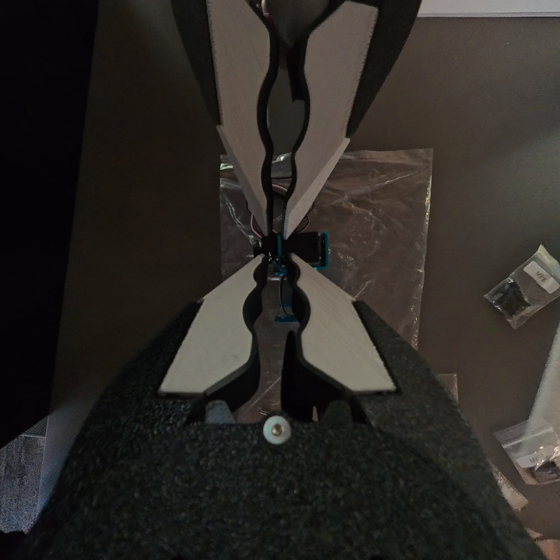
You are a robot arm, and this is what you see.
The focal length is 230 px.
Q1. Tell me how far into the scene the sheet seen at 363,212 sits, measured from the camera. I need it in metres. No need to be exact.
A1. 0.20 metres

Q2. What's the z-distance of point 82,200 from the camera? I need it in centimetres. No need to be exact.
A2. 21 centimetres

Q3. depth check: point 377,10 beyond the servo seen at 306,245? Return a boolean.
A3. false

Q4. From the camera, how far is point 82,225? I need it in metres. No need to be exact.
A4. 0.21 metres

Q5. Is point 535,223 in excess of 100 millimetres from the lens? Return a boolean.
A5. true

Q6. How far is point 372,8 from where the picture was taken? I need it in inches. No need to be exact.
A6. 3 inches

